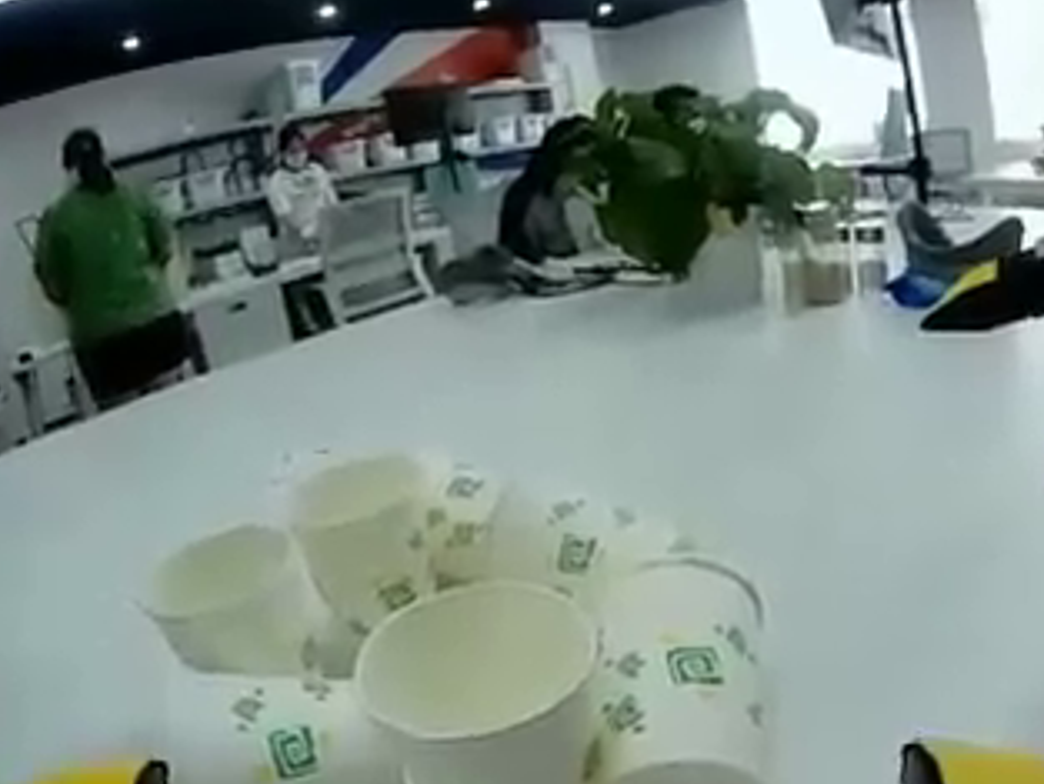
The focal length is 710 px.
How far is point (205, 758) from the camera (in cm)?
20.1
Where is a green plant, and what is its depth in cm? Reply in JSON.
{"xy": [672, 165], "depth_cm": 79.1}
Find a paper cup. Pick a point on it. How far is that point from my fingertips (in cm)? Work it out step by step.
Where the fingertips would meet: pixel (516, 702), depth ≈ 12.4 cm
Paper cup: pixel (355, 508), depth ≈ 31.8 cm
Forward = object depth - fingertip depth = 31.8 - 12.4 = 19.4 cm
Right of the fingertips ≈ -7.8 cm
Down from the fingertips ≈ -1.5 cm
Distance = √(forward² + right² + down²) = √(19.4² + (-7.8)² + (-1.5)²) = 21.0 cm
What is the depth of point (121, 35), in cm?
386.2
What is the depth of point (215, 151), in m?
4.736
